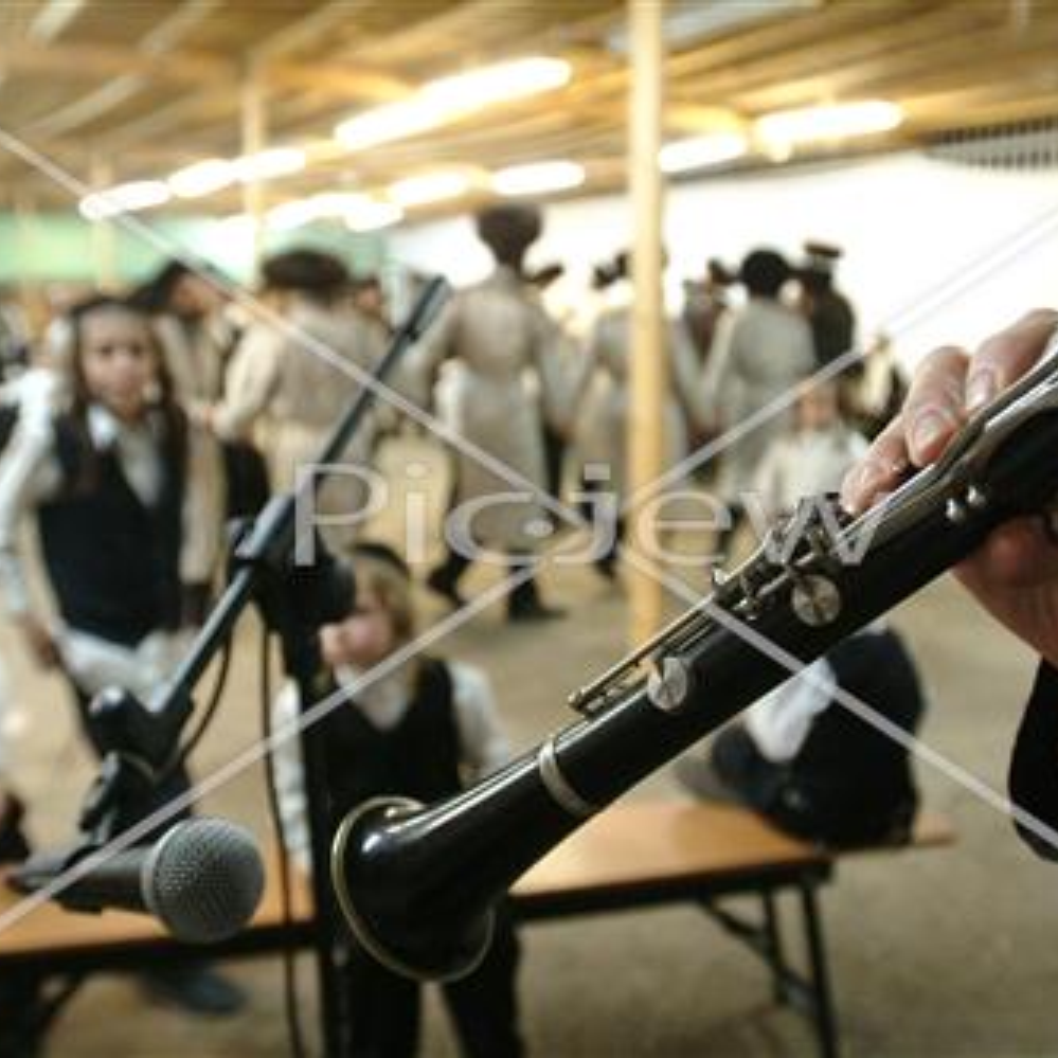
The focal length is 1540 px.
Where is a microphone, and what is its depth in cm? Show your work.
Pixel: (166, 881)
Edges: (7, 878), (265, 881)
Size in the image = √((265 − 7)² + (881 − 878)²) = 258 px
True size ≈ 11.5 cm
Depth = focal length × true size / size in the image = 1540 × 11.5 / 258 = 68.6 cm
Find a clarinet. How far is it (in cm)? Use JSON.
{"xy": [722, 671], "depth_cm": 64.3}
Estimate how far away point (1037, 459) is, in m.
0.598
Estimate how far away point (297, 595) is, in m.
0.851
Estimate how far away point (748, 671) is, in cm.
64.0
